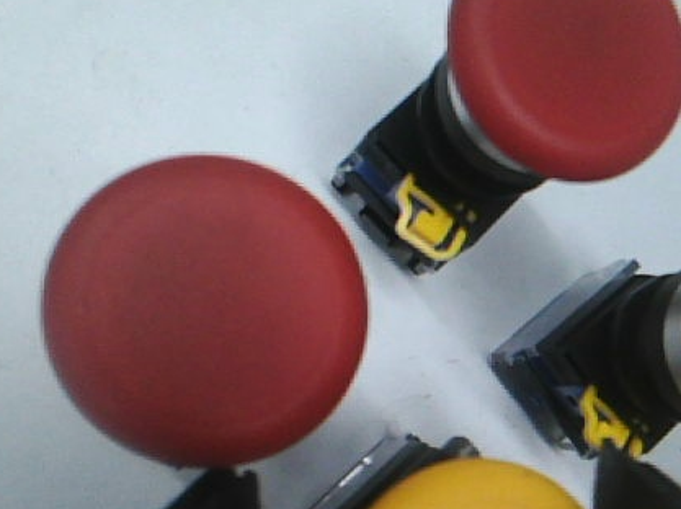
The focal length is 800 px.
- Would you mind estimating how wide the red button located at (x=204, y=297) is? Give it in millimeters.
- roughly 38 mm
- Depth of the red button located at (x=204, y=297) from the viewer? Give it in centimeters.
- roughly 9.6 cm
